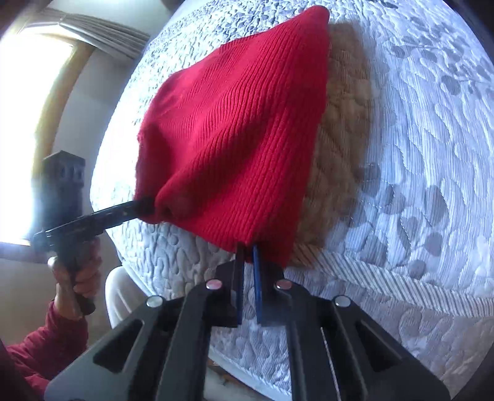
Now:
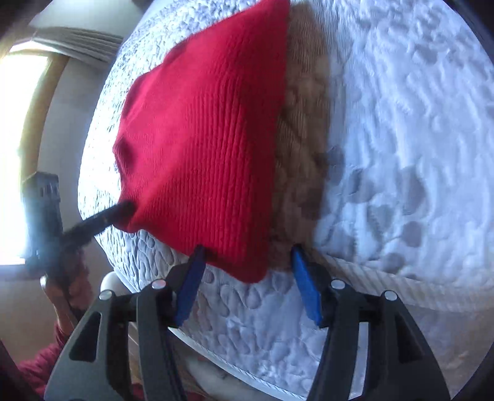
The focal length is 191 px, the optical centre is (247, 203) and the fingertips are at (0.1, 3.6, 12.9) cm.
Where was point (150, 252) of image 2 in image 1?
[172, 249]
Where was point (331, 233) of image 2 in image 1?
[366, 241]
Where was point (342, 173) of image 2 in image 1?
[378, 187]
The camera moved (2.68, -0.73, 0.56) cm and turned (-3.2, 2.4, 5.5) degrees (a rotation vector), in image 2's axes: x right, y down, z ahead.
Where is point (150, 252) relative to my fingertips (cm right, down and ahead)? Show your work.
Same point in image 1: (172, 249)
Lens distortion: too large to triangulate
Depth by eye ≈ 22.2 cm
Right of the camera ≈ -12.9 cm
Down from the camera ≈ 6.5 cm
Offset = (right, down, depth) − fingertips = (-12.9, 6.5, 22.2) − (0.1, 3.6, 12.9) = (-13.0, 2.9, 9.3) cm
Is that point where the fingertips would close? no
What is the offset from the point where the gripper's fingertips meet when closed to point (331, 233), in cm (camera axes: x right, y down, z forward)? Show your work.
Same point in image 1: (366, 241)
Lens distortion: too large to triangulate
Depth by eye ≈ 11.2 cm
Right of the camera ≈ 5.4 cm
Down from the camera ≈ 2.0 cm
Offset = (right, down, depth) − fingertips = (5.4, 2.0, 11.2) − (0.1, 3.6, 12.9) = (5.3, -1.6, -1.7) cm
Is that point where the fingertips would close? no
